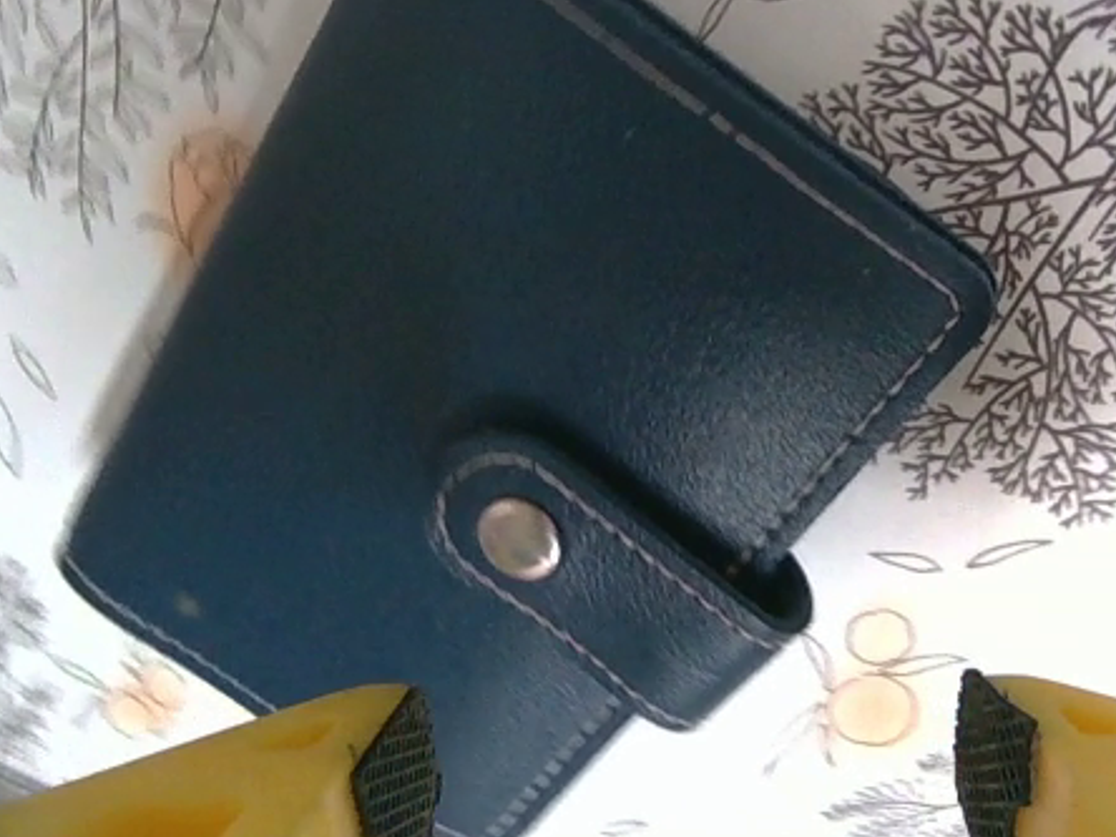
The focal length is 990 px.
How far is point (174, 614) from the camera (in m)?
0.128
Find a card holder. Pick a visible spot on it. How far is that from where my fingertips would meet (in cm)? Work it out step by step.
Where the fingertips would meet: pixel (696, 725), depth ≈ 9.3 cm
Card holder: pixel (529, 305), depth ≈ 10.4 cm
Ahead = object depth - fingertip depth = 10.4 - 9.3 = 1.1 cm
Right of the fingertips ≈ -1.8 cm
Down from the fingertips ≈ -4.0 cm
Straight-line distance = √(ahead² + right² + down²) = √(1.1² + (-1.8)² + (-4.0)²) = 4.5 cm
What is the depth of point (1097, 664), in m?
0.118
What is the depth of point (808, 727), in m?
0.130
